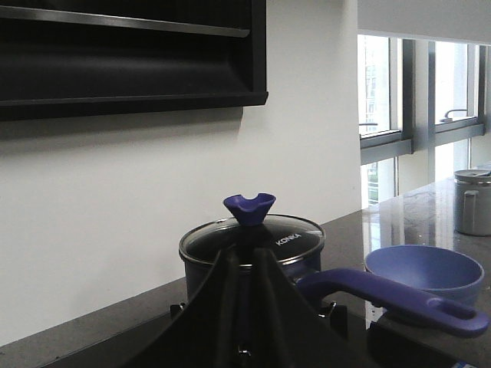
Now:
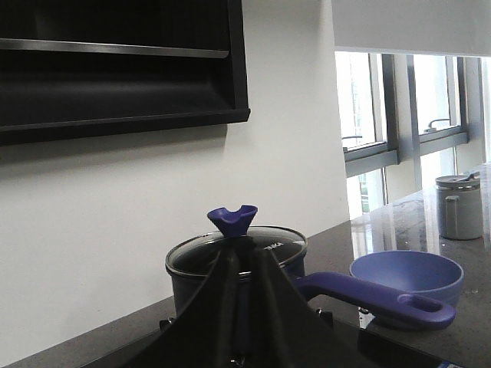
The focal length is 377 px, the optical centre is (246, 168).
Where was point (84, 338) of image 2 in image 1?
[92, 316]
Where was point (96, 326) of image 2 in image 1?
[105, 304]
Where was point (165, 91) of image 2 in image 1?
[182, 70]
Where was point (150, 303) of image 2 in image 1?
[159, 285]
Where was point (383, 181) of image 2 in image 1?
[395, 170]
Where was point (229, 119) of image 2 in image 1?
[246, 102]
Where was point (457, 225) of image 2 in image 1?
[474, 221]
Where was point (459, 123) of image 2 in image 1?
[476, 114]
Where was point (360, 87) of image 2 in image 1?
[377, 73]
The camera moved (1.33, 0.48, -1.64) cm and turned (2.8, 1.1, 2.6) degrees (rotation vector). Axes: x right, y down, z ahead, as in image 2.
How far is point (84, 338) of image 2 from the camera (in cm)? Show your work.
Same point in image 1: (92, 316)
Lens distortion: small
With the camera's turn undone = (92, 316) rotated by (-2.8, -1.1, -2.6) degrees = (88, 346)
Shift in y = 346 - 338 = 8 px, too small to triangulate
Estimated depth ≈ 57.6 cm
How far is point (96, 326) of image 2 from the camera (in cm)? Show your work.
Same point in image 1: (105, 304)
Lens distortion: small
With the camera's turn undone = (105, 304) rotated by (-2.8, -1.1, -2.6) degrees = (101, 333)
Shift in y = 333 - 326 = 7 px, too small to triangulate
Estimated depth ≈ 60.5 cm
